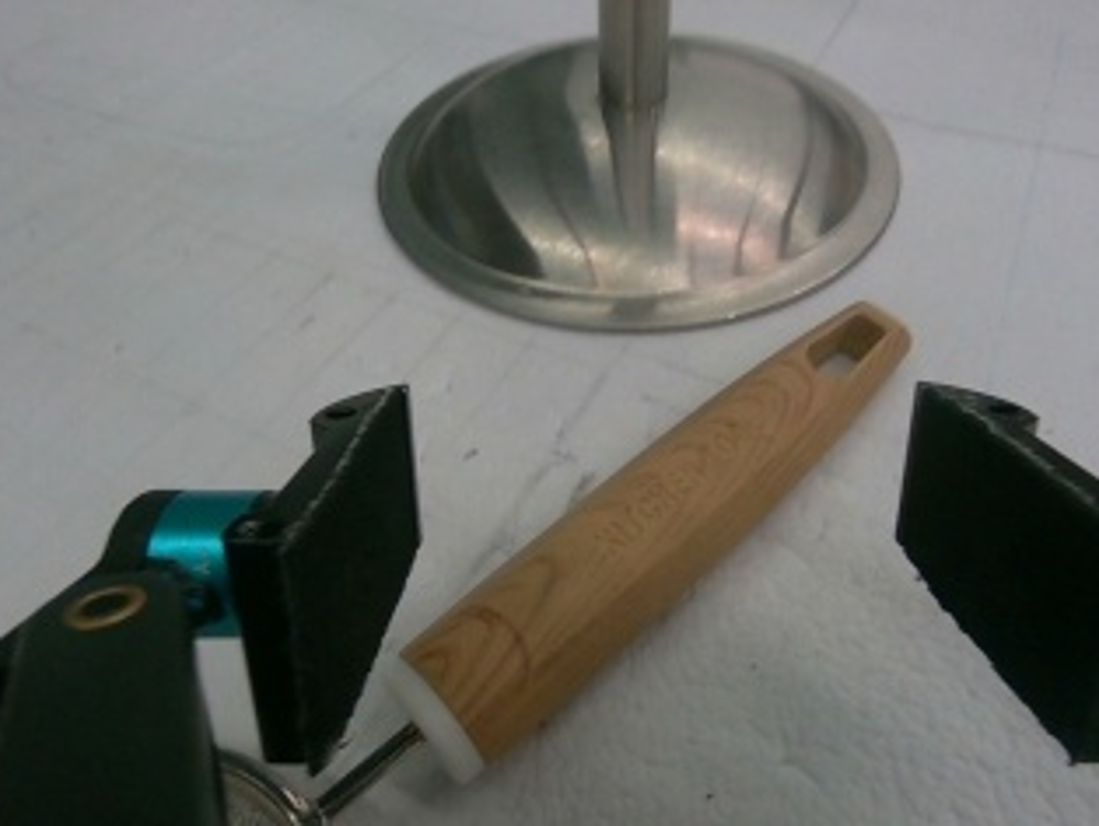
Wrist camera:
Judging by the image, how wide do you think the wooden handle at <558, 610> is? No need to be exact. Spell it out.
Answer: twenty-one millimetres
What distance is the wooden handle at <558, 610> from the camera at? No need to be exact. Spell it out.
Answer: one hundred twelve millimetres
